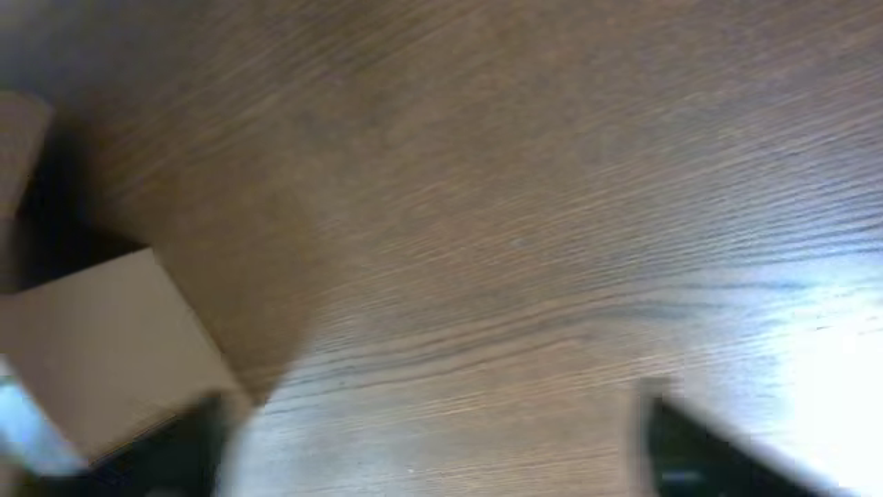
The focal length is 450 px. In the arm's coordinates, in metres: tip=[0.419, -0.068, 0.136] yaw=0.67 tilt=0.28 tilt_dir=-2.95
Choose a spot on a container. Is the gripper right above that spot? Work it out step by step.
Container: at (95, 344)
Going straight down, the gripper lands at: (510, 233)
Gap right in the image ≈ -0.214 m
Gap up in the image ≈ -0.063 m
Image right, in the arm's axes = (cos(yaw), sin(yaw)) = (cos(0.67), sin(0.67)) = (0.784, 0.621)
Image up, in the arm's axes = (-sin(yaw), cos(yaw)) = (-0.621, 0.784)
Move = gap right · image right + gap up · image up = -0.214 · (0.784, 0.621) + (-0.063) · (-0.621, 0.784) = (-0.129, -0.182) m
New position = tip + move = (0.419, -0.068) + (-0.129, -0.182) = (0.290, -0.250) m
Distance to move = √((-0.129)² + (-0.182)²) = 0.223 m
Lined up (within 0.02 m)? 0.223 ≥ 0.02, so no
